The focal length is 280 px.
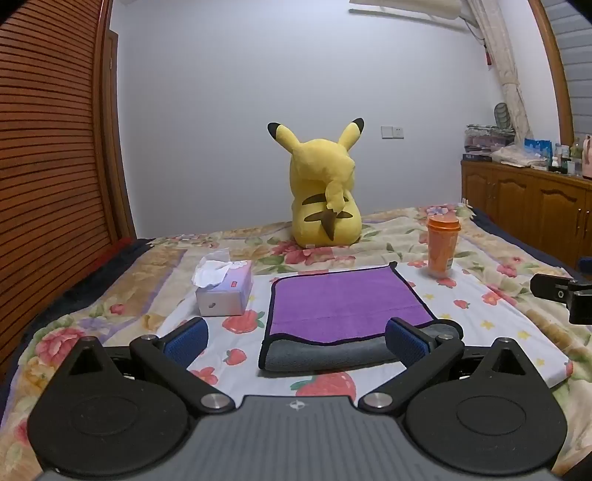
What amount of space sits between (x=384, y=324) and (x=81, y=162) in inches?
38.88

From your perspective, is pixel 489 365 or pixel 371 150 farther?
pixel 371 150

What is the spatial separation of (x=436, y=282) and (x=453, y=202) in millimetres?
1705

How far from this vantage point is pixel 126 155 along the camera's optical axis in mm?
1660

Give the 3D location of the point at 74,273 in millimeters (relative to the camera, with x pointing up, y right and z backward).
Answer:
(-54, -670, -619)

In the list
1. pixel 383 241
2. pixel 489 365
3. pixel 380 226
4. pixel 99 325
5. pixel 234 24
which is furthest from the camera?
pixel 234 24

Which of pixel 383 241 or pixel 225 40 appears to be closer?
pixel 383 241

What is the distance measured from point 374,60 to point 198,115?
1.301 m

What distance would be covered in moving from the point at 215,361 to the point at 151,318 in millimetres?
251

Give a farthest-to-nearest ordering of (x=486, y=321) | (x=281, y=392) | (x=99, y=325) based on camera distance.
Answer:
(x=99, y=325) > (x=486, y=321) > (x=281, y=392)

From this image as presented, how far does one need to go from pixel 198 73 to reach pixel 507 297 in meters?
2.053

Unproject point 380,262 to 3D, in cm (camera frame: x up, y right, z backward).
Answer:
(-1.9, 22.9, -74.8)

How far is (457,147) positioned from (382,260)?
1.650 m

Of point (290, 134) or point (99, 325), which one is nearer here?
point (99, 325)

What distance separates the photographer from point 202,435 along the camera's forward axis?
0.048m

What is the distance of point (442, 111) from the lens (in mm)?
1665

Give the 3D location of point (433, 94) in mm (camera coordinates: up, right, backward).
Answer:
(1200, 1004, -1622)

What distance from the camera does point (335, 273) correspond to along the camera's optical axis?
25.92 inches

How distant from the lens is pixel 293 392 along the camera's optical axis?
32.4cm

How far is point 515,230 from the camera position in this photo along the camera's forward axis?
4.274 ft

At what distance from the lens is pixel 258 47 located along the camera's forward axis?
147.8 cm

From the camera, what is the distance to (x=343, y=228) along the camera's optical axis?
0.860 m

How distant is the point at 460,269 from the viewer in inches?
24.08
